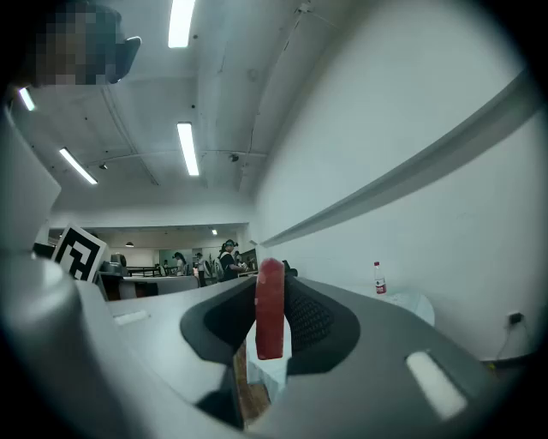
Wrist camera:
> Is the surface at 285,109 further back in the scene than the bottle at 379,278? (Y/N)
Y
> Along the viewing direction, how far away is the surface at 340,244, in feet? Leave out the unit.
4.0
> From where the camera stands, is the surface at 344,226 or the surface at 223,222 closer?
surface at 344,226
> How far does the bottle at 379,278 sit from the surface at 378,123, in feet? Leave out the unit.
3.3
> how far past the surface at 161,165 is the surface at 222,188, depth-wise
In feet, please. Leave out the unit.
4.1
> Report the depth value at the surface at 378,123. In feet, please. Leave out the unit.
2.0
